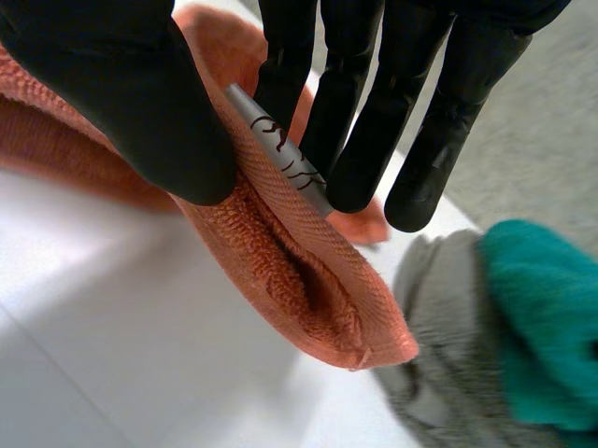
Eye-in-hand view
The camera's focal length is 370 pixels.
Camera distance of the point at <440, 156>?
about 11.4 cm
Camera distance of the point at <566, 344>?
about 13.1 cm
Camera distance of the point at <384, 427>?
about 18.9 cm
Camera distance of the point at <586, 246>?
about 52.4 cm
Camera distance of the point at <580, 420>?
about 14.2 cm
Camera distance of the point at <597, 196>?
about 49.8 cm
